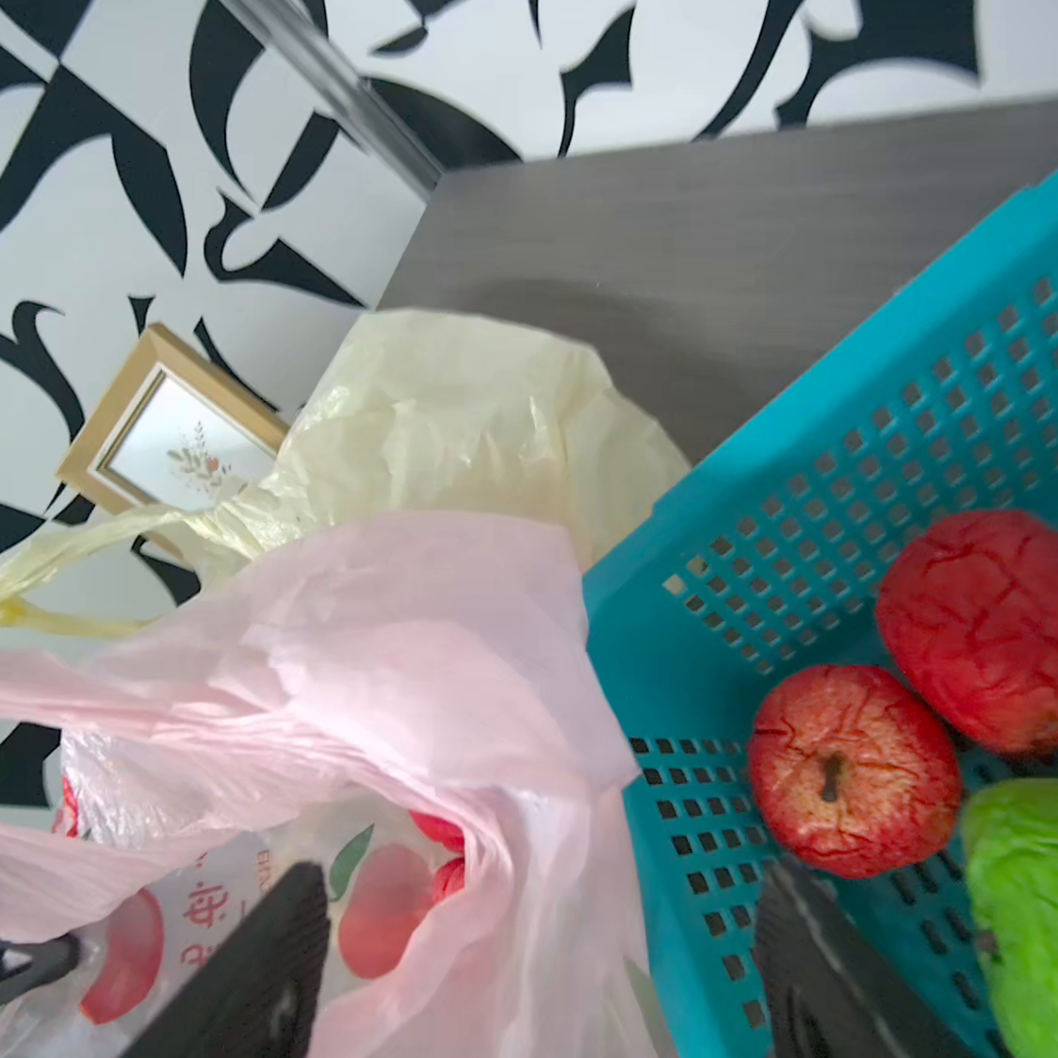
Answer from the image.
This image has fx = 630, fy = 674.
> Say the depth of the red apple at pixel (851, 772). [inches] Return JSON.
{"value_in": 7.8}
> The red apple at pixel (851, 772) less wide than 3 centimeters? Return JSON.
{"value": false}
